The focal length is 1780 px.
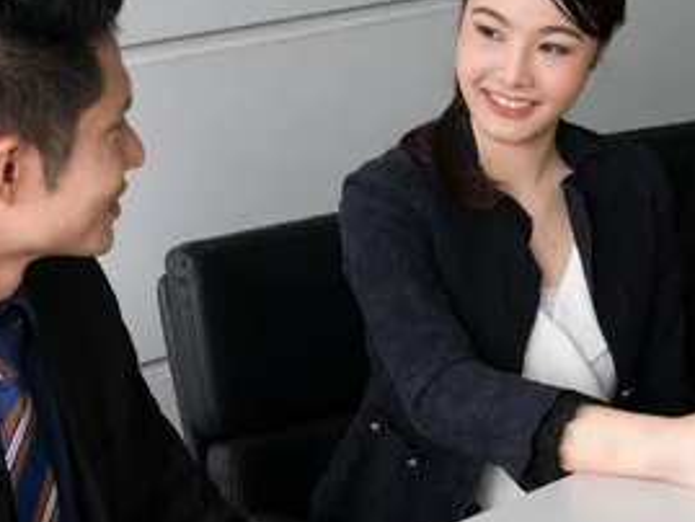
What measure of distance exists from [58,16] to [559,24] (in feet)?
2.28

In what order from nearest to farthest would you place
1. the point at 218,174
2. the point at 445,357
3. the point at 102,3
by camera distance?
1. the point at 102,3
2. the point at 445,357
3. the point at 218,174

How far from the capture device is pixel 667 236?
229cm

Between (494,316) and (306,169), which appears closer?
(494,316)

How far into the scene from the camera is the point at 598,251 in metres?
2.20

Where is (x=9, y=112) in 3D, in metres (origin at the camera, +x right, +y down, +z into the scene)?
(-0.30, -0.13, 1.58)

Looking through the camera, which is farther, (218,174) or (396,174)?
(218,174)

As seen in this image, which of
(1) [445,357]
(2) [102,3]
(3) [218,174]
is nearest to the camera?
(2) [102,3]

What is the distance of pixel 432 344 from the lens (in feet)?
6.42

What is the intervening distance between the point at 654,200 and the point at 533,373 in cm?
32

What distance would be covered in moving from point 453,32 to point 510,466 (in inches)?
57.0

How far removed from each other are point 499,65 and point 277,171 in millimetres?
907

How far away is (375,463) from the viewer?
210 centimetres

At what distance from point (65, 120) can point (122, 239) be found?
112cm

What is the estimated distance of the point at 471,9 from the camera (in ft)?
6.94

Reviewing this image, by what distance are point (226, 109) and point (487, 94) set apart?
810 mm

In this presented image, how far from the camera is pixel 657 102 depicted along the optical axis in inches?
142

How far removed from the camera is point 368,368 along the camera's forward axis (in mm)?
2232

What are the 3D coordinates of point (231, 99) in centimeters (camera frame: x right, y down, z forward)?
(-18, -26, 283)

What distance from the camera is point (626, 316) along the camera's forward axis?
7.20 ft

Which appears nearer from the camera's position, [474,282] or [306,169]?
[474,282]

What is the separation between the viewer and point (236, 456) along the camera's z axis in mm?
2104

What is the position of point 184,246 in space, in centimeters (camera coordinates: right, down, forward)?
(-19, -2, 206)
